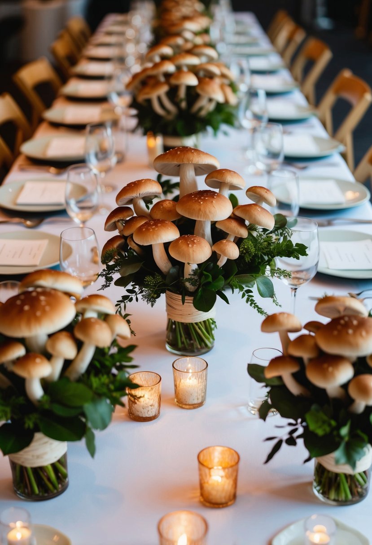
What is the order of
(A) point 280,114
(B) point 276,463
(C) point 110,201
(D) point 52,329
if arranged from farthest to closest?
(A) point 280,114, (C) point 110,201, (B) point 276,463, (D) point 52,329

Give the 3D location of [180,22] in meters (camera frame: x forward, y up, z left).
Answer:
(3.27, 1.30, 0.03)

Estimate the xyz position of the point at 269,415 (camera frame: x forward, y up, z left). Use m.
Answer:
(1.16, -0.26, -0.15)

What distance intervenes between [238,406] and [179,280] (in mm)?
266

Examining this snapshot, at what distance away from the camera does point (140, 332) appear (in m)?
1.42

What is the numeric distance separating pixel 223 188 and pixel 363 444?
63cm

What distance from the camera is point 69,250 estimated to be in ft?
4.40

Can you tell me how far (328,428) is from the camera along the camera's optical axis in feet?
2.78

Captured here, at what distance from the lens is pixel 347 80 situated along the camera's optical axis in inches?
134

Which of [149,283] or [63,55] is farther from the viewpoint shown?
[63,55]

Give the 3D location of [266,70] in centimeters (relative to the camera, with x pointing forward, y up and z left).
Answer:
(414, 133, -53)

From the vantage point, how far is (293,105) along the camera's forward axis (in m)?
3.31

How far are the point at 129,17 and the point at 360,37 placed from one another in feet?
21.2

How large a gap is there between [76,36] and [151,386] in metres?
5.30

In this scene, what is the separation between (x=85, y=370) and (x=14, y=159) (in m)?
2.90

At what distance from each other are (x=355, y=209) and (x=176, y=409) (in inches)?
44.1

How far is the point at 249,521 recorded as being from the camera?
0.92 metres

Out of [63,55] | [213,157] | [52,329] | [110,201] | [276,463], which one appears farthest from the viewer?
[63,55]

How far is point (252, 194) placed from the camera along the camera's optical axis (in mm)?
1323

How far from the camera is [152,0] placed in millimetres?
7066

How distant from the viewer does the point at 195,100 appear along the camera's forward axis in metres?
2.30

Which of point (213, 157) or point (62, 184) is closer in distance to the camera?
point (213, 157)

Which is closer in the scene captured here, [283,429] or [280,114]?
[283,429]
